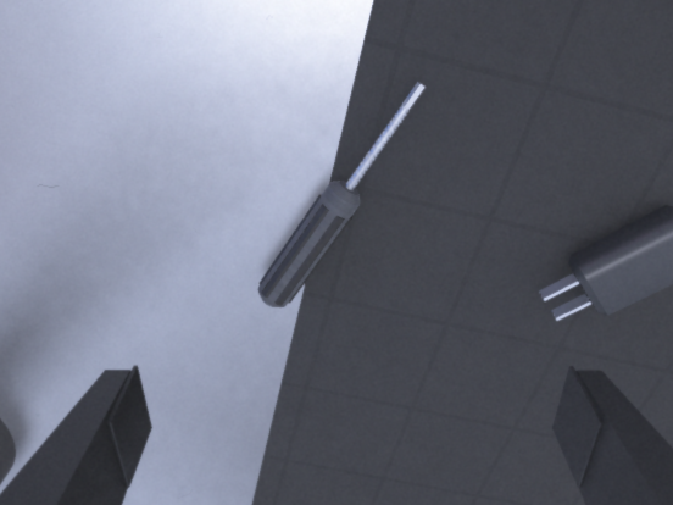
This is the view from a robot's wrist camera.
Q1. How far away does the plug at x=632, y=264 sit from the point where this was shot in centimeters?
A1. 22.1 centimetres

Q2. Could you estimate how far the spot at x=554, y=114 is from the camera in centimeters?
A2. 21.2 centimetres

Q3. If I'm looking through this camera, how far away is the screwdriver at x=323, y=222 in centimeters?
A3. 22.2 centimetres

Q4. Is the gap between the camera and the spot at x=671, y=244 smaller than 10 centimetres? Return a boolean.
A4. false

